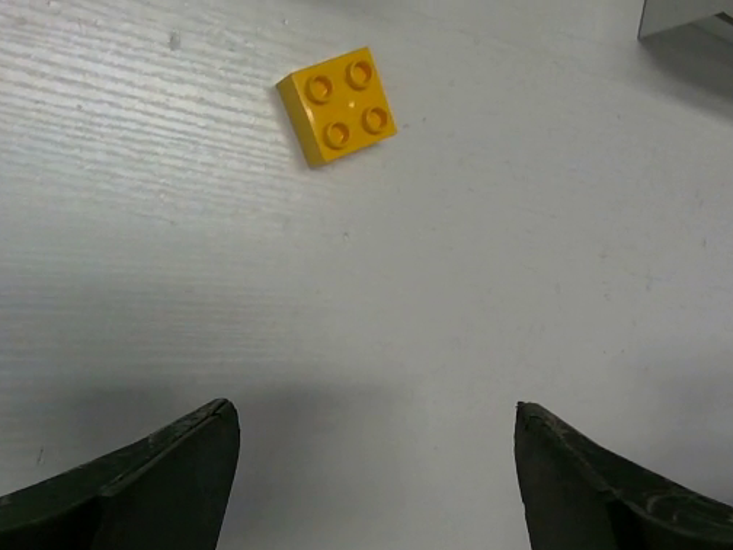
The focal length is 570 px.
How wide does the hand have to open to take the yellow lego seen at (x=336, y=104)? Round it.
3 cm
